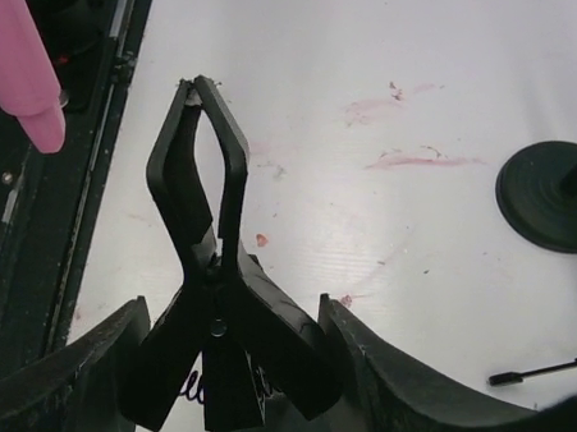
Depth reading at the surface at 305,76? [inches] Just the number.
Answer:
21.4
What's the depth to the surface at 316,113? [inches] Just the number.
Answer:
20.5
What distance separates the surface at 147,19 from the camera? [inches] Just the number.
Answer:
23.3
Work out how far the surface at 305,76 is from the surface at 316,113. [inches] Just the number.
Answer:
2.0
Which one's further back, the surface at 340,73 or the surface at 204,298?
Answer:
surface at 340,73
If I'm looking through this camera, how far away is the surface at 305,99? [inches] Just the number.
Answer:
20.8
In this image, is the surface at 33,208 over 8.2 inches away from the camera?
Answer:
yes
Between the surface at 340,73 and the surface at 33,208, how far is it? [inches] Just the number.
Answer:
13.5
